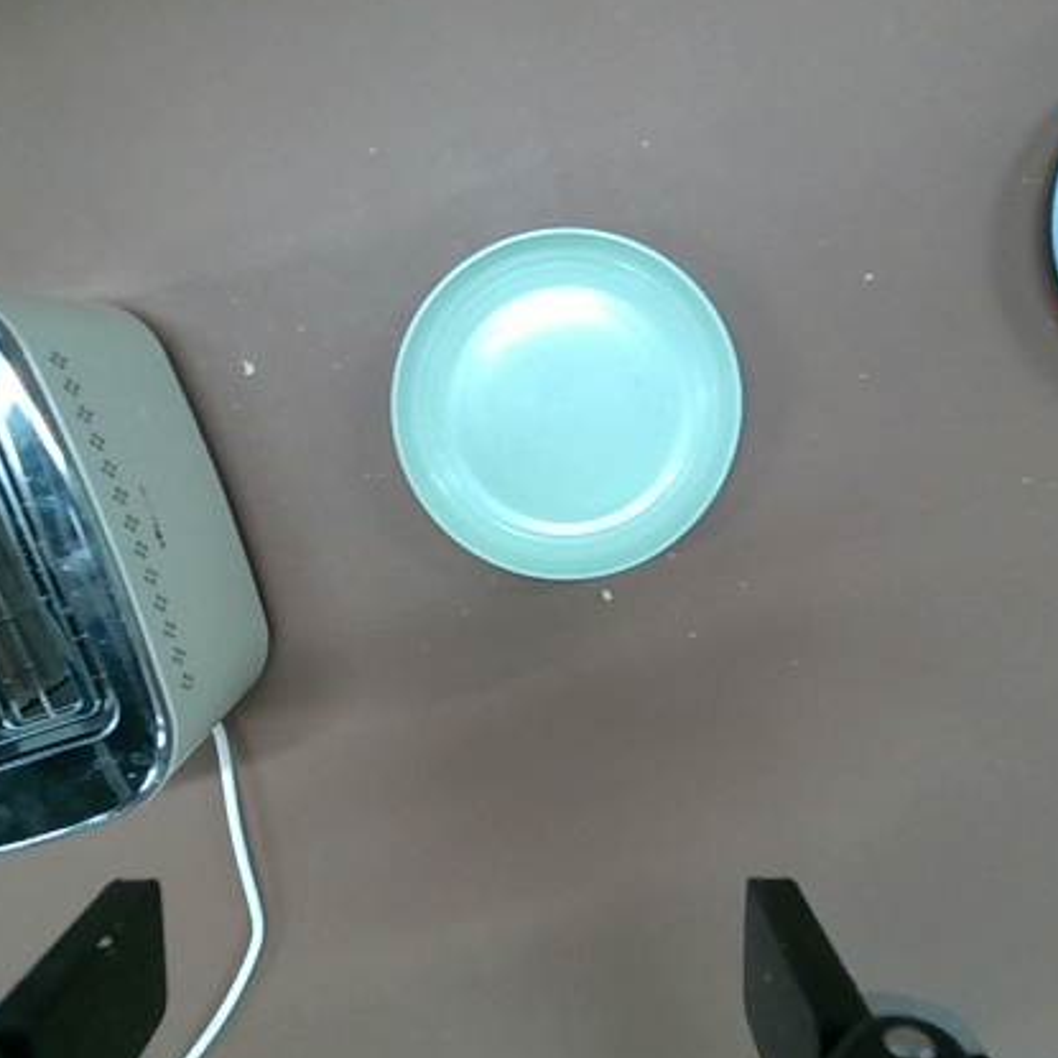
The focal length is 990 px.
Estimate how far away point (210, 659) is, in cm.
49.8
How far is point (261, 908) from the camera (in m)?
0.643
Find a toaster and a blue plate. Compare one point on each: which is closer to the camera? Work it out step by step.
Toaster: pixel (16, 427), depth ≈ 41.4 cm
Blue plate: pixel (567, 376), depth ≈ 57.7 cm
Compare the depths: 41.4 < 57.7
Closer: toaster
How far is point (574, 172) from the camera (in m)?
0.563
